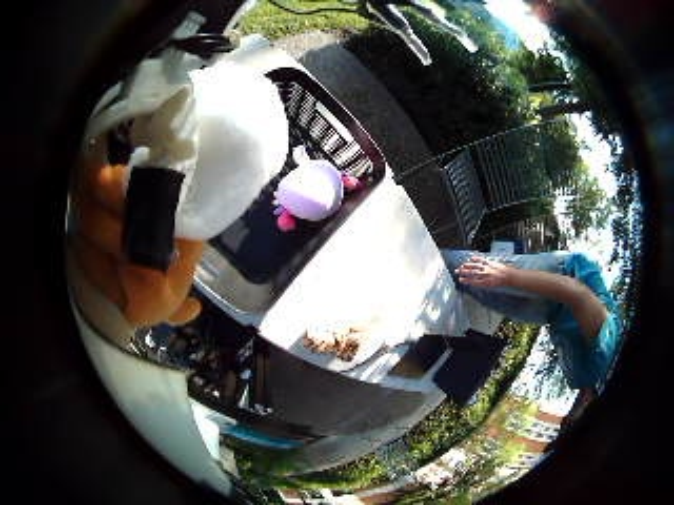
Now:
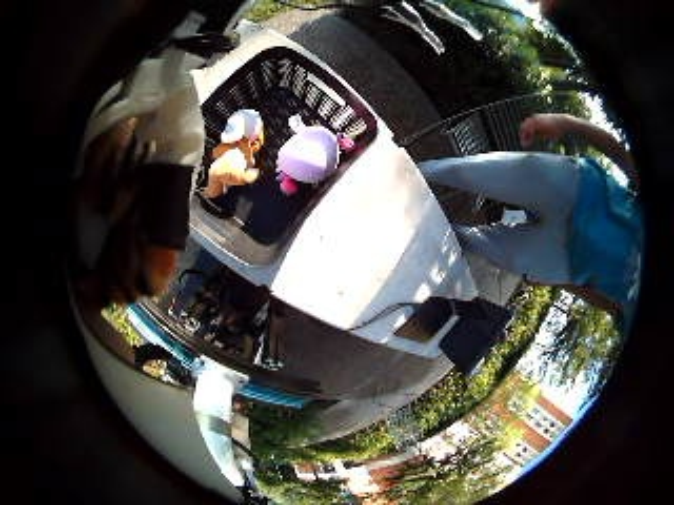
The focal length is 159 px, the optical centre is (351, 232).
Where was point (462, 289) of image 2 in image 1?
[455, 324]
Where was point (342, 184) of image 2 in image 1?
[346, 224]
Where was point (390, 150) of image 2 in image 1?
[391, 190]
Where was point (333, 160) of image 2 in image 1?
[337, 197]
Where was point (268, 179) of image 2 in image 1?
[265, 214]
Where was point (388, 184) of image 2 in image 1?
[387, 223]
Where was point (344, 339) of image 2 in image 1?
[334, 380]
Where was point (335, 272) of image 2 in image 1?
[330, 314]
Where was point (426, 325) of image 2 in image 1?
[419, 361]
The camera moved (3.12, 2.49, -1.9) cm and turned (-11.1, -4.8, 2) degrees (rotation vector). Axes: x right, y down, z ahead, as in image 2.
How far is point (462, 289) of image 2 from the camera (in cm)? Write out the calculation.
In image 1: (455, 324)
Lens distortion: too large to triangulate
Depth ≈ 76.3 cm
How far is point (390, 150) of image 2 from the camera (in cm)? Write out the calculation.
In image 1: (391, 190)
Lens distortion: too large to triangulate
Depth ≈ 43.5 cm
